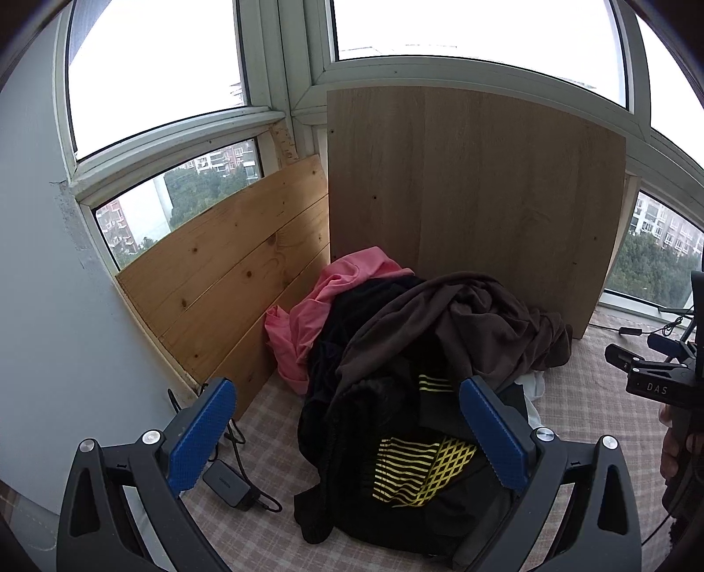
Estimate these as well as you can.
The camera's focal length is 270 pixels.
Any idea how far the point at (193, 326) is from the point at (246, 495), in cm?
21.9 centimetres.

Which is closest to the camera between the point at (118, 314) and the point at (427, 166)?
The point at (118, 314).

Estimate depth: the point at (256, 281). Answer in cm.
39.0 centimetres.

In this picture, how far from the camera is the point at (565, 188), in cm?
29.7 centimetres.

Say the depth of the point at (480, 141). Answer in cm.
32.8 centimetres.

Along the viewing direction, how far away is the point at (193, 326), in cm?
29.6 centimetres.

